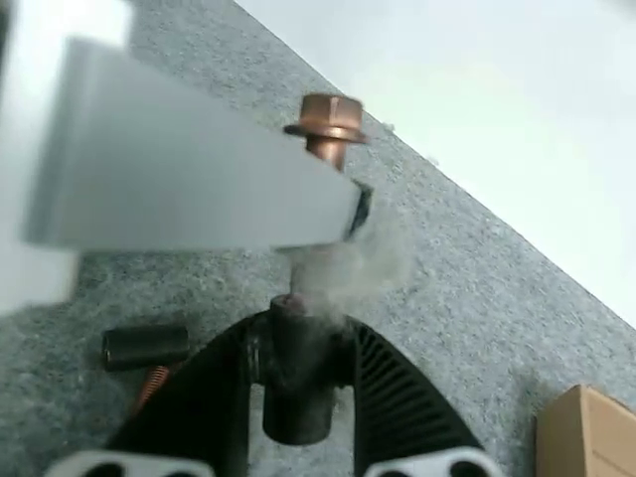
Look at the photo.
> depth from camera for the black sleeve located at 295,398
10.6 centimeters
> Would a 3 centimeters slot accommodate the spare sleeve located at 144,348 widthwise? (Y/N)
Y
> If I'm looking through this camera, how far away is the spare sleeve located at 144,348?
19.5 centimeters
